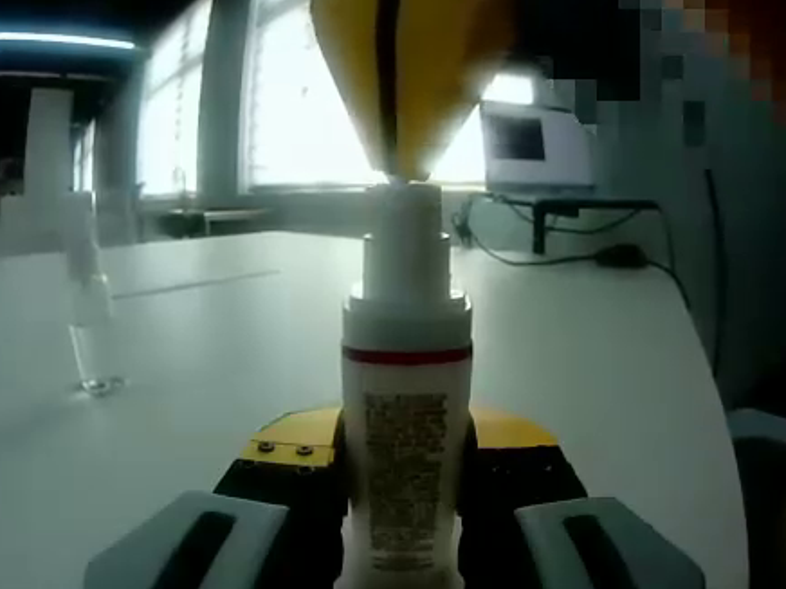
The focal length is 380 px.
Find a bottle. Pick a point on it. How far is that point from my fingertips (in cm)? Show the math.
Where the fingertips would meet: pixel (381, 393), depth: about 12.4 cm
Bottle: pixel (406, 353), depth: about 7.4 cm
Ahead = object depth - fingertip depth = 7.4 - 12.4 = -5.0 cm
Right of the fingertips: about 0.6 cm
Down from the fingertips: about -2.9 cm
Straight-line distance = sqrt(ahead^2 + right^2 + down^2) = sqrt((-5.0)^2 + 0.6^2 + (-2.9)^2) = 5.8 cm
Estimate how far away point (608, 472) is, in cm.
11.5
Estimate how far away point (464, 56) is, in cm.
6.6
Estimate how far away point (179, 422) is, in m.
0.159
